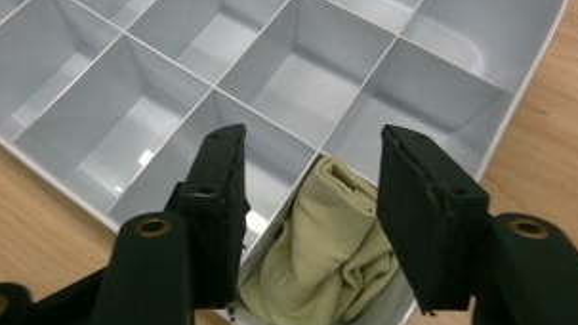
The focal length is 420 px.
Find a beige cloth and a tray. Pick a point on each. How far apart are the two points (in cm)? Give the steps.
Beige cloth: at (330, 264), depth: about 18.2 cm
Tray: at (330, 8), depth: about 23.1 cm
Difference across the image: about 12.7 cm
Depth difference = 23.1 - 18.2 = 4.9 cm
Distance = sqrt(difference across the image^2 + depth difference^2) = sqrt(12.7^2 + 4.9^2) = 13.6 cm
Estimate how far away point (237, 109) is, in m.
0.210
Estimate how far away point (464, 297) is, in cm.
7.8
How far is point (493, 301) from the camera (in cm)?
6.9
